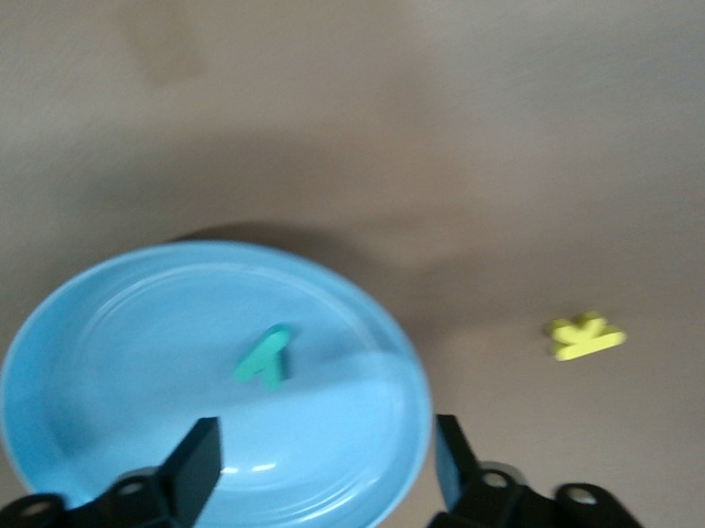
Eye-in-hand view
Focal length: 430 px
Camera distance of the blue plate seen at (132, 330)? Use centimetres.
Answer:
about 20.0 centimetres
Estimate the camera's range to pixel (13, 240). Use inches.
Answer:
about 7.3 inches
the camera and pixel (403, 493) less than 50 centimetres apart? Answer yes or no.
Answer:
yes
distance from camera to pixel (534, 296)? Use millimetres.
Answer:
about 215 millimetres
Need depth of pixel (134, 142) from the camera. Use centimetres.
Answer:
about 17.5 centimetres
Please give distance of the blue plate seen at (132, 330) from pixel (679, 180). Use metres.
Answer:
about 0.266 metres
